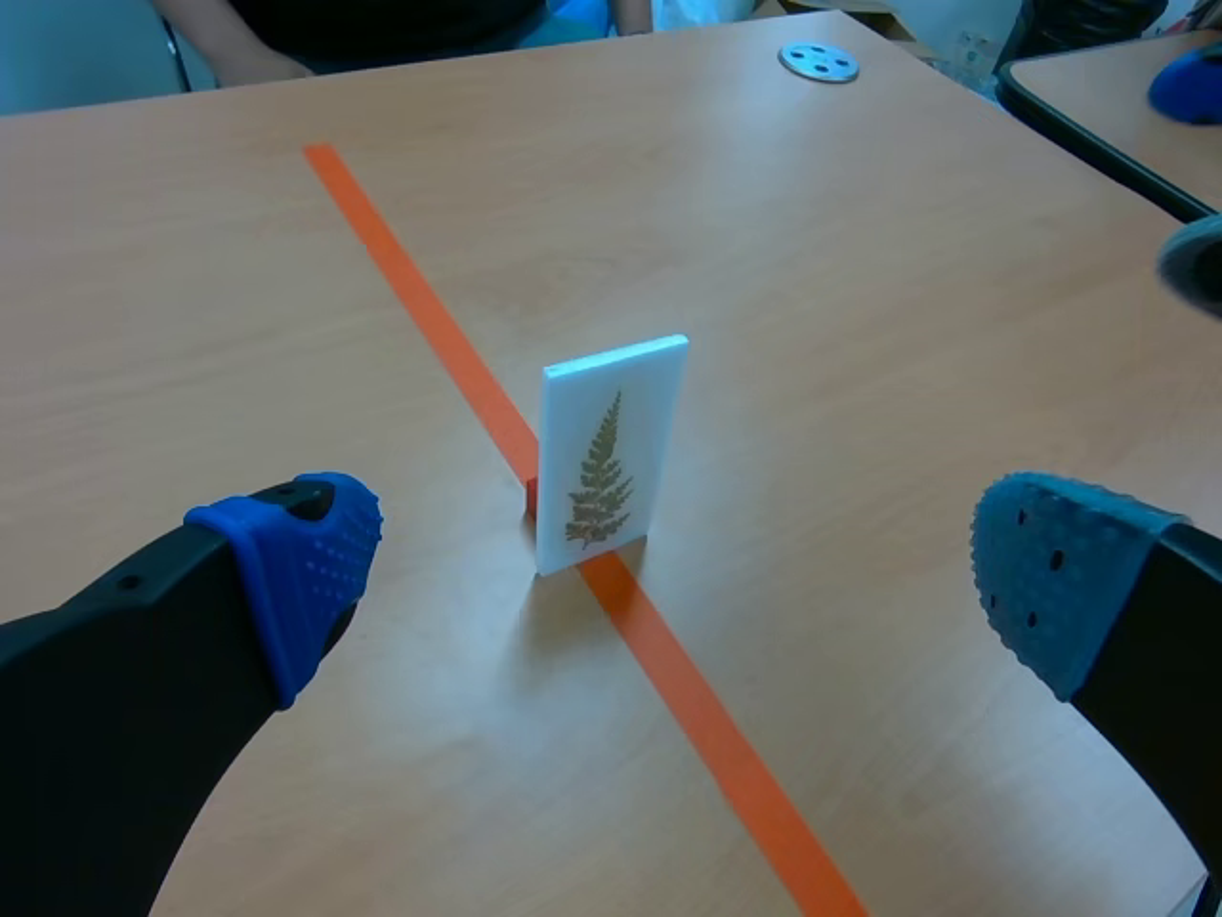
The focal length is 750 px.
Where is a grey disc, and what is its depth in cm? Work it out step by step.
Location: (816, 62)
Endpoints: (779, 52), (857, 71)
Size in pixels = √((857 - 779)² + (71 - 52)²) = 80 px
Actual size ≈ 6.9 cm
Distance = focal length × actual size / size in pixels = 750 × 6.9 / 80 = 64.7 cm
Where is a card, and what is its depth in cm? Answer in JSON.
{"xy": [608, 402], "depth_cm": 26.0}
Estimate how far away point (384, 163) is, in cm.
47.9
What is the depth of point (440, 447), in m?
0.351
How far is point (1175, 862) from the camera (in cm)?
27.9
